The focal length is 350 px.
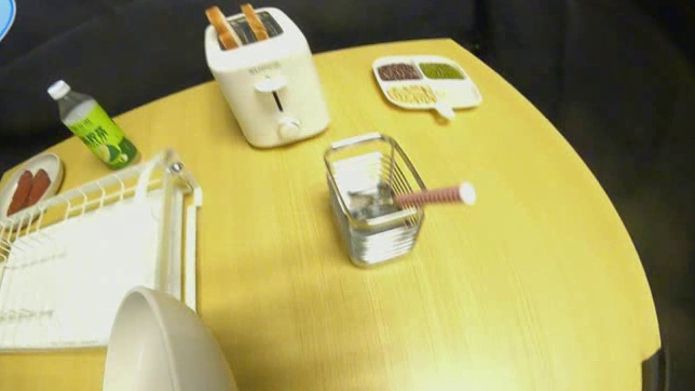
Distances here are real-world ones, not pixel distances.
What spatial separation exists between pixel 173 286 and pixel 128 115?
1.555 feet

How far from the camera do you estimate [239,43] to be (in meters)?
0.390

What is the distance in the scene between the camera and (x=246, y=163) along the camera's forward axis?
1.513 ft

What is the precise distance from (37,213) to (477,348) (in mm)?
668

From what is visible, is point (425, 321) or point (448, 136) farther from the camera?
point (448, 136)

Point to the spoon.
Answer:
(434, 196)

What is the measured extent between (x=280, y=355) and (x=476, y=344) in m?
0.190

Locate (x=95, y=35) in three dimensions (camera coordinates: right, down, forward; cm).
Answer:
(-41.9, -38.5, 48.2)

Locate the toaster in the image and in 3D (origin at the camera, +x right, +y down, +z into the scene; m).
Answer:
(270,76), at (-0.075, -0.156, 0.372)

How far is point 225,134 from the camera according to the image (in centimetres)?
50.4

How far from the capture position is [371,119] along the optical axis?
0.496m

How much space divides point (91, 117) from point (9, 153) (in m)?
0.485

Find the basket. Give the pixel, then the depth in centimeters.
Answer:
(377, 200), 38.1 centimeters

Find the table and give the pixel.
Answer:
(447, 324)

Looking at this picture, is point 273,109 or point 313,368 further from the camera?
point 273,109

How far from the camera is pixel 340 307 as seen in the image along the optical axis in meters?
0.324

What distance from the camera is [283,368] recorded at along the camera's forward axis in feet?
0.936

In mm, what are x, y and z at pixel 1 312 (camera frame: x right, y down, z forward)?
(-506, 181, 309)

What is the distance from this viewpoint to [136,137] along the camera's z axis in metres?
0.537

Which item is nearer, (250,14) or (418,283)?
(418,283)

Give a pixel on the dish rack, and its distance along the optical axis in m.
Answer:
[69,264], 0.362 m

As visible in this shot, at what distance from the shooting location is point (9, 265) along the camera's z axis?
0.367 metres
